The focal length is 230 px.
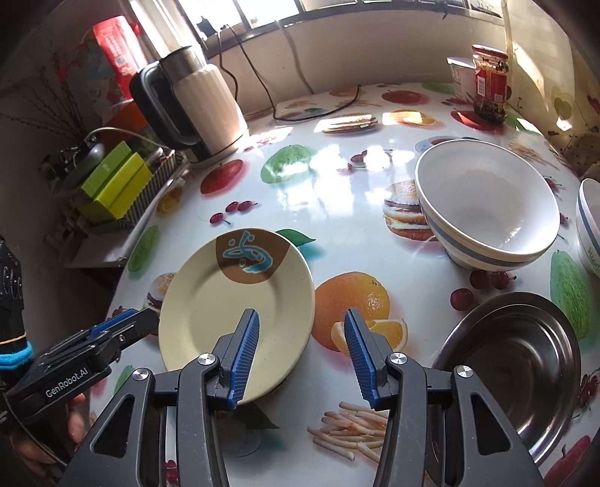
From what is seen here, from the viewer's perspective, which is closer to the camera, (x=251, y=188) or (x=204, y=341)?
(x=204, y=341)

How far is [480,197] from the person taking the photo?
13.6 cm

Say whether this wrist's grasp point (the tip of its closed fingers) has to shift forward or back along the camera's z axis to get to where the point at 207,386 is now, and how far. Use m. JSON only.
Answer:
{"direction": "back", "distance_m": 0.065}

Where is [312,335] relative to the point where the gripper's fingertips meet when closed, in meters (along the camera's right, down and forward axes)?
(0.008, 0.025, 0.037)

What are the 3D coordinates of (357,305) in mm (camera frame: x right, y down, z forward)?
(44, 38, 168)

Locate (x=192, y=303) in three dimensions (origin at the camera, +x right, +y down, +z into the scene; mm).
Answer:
(-98, 44, 190)

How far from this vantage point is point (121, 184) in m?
0.37

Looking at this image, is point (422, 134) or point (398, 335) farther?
point (422, 134)

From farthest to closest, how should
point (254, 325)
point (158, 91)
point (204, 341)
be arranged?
point (158, 91) > point (204, 341) > point (254, 325)

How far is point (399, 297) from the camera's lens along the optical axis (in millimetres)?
160

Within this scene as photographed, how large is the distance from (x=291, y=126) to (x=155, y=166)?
0.35m

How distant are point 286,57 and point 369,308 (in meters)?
0.59

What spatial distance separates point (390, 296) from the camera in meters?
0.16

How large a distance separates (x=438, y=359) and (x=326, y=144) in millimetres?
297

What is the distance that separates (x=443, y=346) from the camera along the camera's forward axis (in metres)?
0.10

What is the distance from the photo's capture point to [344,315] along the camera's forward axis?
0.17m

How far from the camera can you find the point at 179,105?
285 millimetres

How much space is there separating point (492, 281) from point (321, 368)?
0.497 ft

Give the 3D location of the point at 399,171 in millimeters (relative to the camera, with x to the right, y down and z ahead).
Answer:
(112, -94, 231)

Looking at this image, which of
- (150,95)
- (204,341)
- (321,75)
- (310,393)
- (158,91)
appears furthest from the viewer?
(321,75)

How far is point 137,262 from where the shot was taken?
305 mm

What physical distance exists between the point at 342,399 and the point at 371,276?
97 millimetres

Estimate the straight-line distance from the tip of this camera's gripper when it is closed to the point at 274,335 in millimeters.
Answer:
31

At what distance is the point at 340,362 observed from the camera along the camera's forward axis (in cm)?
14.8

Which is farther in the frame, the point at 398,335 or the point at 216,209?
the point at 216,209

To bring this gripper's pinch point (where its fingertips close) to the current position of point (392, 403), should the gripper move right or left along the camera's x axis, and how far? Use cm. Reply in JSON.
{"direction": "right", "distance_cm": 2.9}

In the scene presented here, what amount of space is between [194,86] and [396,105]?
354mm
